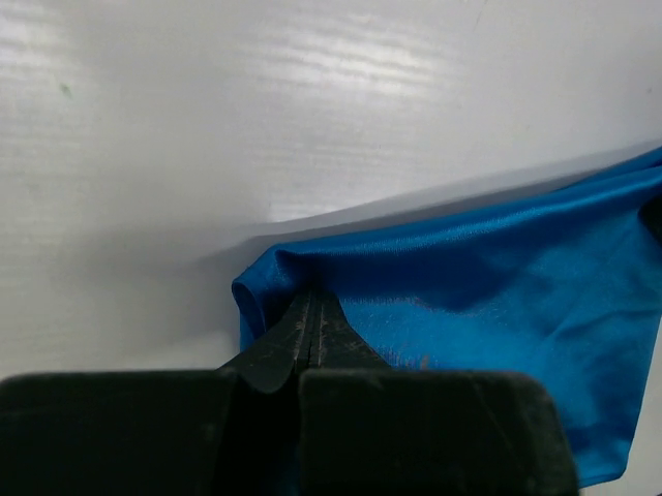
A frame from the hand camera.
Which of these is closer to the viewer: point [332, 252] or point [155, 75]?
Point [155, 75], I think.
How far is point [196, 237] from where the picture was taken?
Around 12.9 cm.
Can you tell me which is farther away, point [584, 99] or point [279, 16]?
Point [584, 99], I'd say.
Can you tell me whether point [562, 340] or point [445, 229] is closer to the camera?
Point [445, 229].
I'd like to know the distance between point [155, 75] and point [196, 237].
Just about 4.8 cm.
Give an estimate of the distance between point [584, 99] and point [279, 16].
My estimate is 13.0 cm.
